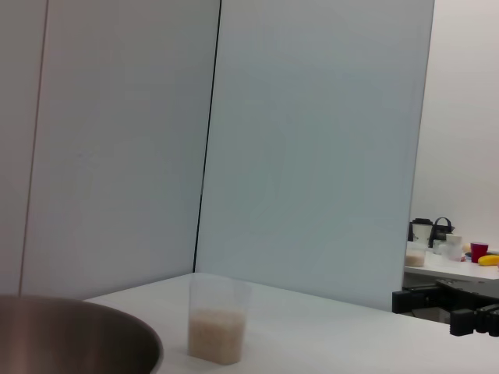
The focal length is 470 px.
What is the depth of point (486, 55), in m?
2.15
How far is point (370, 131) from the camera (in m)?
0.81
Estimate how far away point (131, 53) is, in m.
0.73
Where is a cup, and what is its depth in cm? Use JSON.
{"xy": [219, 301], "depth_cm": 50.8}
